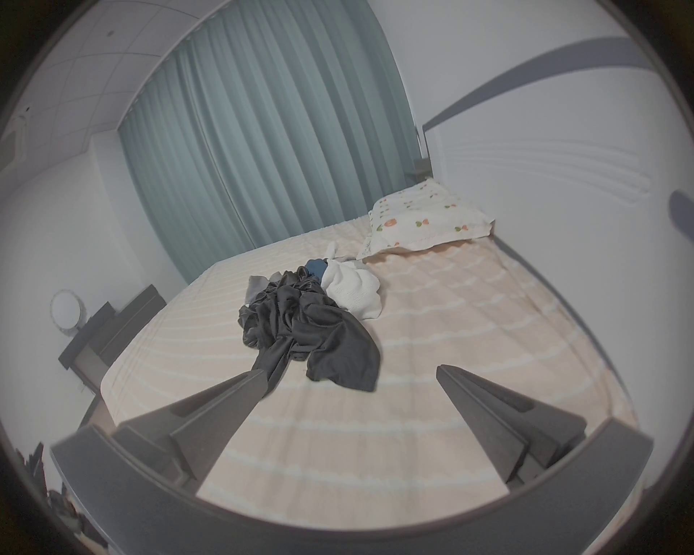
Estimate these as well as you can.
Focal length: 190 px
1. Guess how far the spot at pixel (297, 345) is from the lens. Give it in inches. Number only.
15.9
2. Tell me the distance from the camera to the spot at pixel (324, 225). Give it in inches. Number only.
63.6
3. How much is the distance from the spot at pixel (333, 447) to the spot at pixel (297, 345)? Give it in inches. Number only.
9.0
